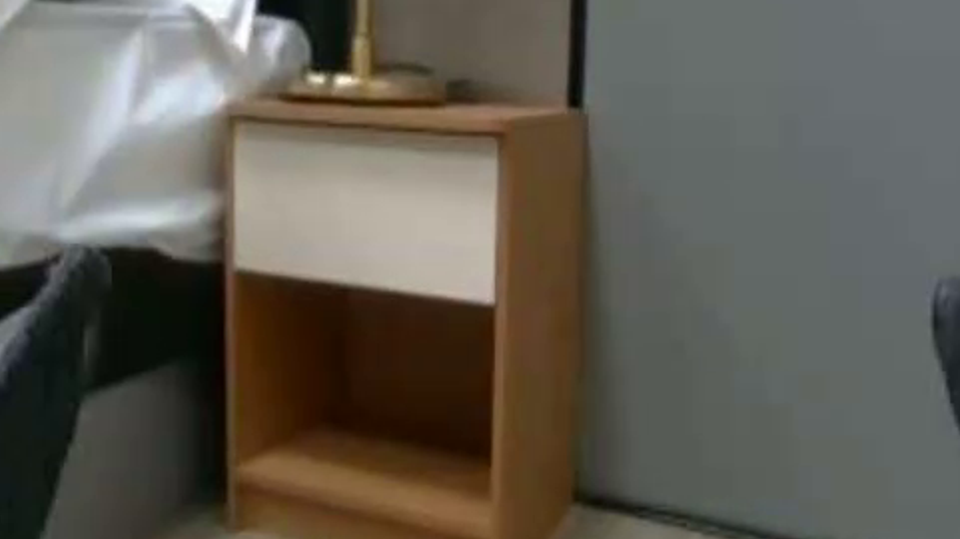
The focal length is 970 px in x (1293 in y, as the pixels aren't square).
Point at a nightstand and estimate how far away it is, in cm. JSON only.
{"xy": [404, 240], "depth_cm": 110.8}
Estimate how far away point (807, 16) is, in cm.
117.3
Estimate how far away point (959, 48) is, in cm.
110.8
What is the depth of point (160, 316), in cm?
119.8
